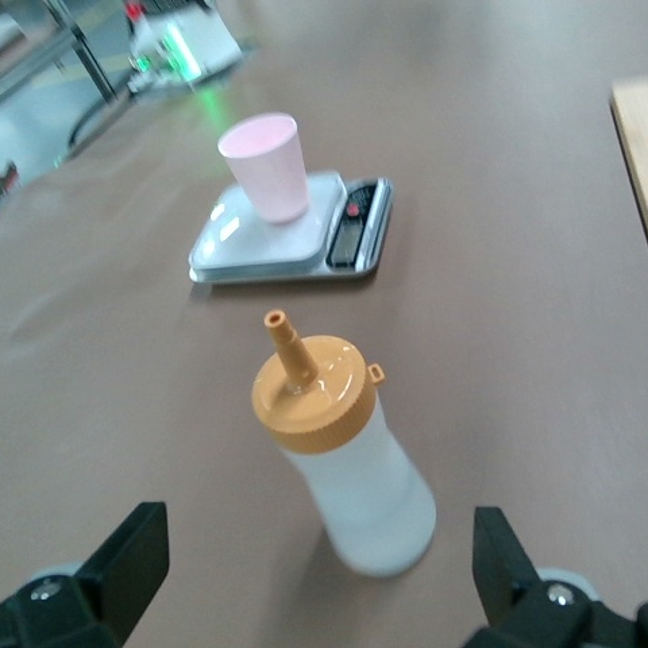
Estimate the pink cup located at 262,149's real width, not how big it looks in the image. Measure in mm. 66 mm
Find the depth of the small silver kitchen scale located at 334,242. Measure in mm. 516 mm
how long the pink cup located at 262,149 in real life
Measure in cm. 10.3 cm
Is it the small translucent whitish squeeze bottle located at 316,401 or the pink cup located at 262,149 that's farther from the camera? the pink cup
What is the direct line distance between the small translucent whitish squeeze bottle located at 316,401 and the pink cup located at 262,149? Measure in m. 0.361 m
